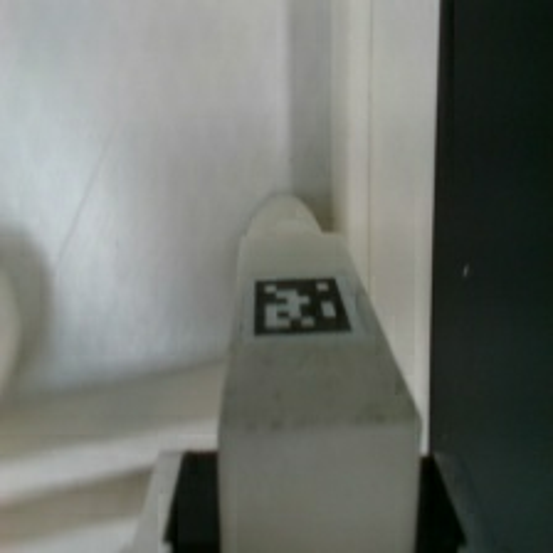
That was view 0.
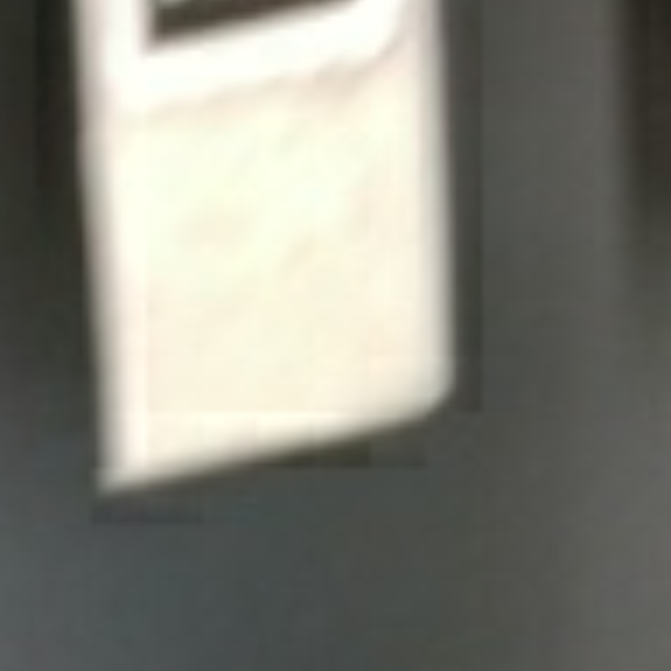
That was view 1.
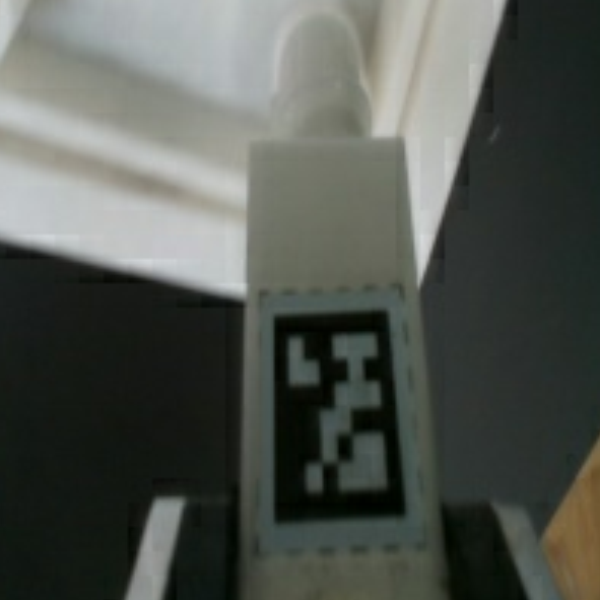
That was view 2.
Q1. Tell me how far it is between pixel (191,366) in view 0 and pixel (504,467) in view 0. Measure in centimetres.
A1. Around 14.1 cm.

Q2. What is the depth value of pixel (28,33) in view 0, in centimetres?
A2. It's roughly 13.0 cm from the lens.

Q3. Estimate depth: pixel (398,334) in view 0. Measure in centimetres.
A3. About 13.1 cm from the camera.

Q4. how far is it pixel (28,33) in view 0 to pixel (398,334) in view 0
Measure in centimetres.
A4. Approximately 13.6 cm.

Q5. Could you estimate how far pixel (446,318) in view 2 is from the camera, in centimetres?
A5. Roughly 23.6 cm from the viewpoint.

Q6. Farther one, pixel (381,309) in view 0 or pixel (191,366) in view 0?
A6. I'd go with pixel (191,366) in view 0.

